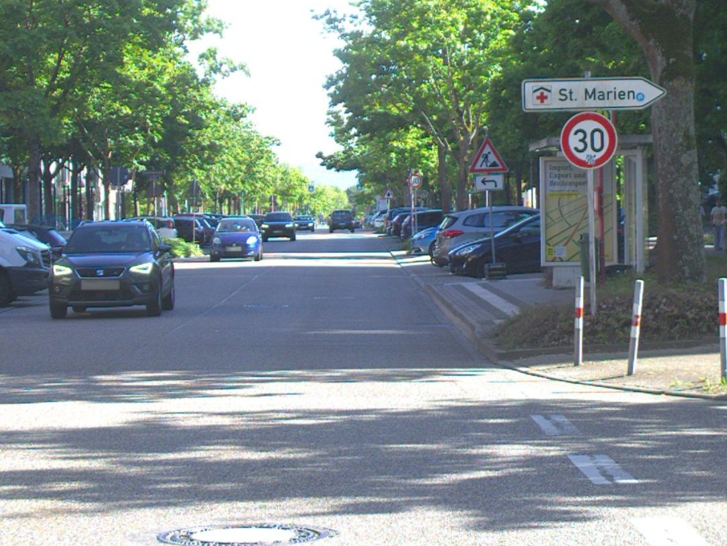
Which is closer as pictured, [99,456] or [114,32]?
[99,456]

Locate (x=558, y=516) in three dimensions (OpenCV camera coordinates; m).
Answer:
(0.93, 1.15, 11.05)

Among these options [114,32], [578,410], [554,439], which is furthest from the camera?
[114,32]

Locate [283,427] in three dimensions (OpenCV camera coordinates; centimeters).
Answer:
(-56, 108, 1623)

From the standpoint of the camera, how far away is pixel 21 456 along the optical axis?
14384 mm

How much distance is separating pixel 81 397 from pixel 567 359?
19.5 feet

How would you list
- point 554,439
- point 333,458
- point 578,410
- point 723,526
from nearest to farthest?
point 723,526
point 333,458
point 554,439
point 578,410

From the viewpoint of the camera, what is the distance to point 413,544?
1026 centimetres

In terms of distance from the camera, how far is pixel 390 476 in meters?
12.9

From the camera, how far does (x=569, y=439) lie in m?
15.1

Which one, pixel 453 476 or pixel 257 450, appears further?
pixel 257 450

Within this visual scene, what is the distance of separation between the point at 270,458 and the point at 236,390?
5884 millimetres

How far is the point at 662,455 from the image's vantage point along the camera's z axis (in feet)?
45.9

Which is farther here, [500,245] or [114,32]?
[114,32]

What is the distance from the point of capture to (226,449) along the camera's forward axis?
14.6 meters

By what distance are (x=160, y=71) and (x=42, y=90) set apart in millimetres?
3919

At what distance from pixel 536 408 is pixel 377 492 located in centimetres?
572

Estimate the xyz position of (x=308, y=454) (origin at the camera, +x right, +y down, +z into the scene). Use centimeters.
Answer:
(-34, 111, 1422)

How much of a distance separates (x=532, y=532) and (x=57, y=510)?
253 centimetres

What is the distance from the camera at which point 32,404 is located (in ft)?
61.0

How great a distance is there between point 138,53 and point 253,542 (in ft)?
194

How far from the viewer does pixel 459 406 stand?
17.8 metres

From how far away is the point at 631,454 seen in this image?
14011 millimetres
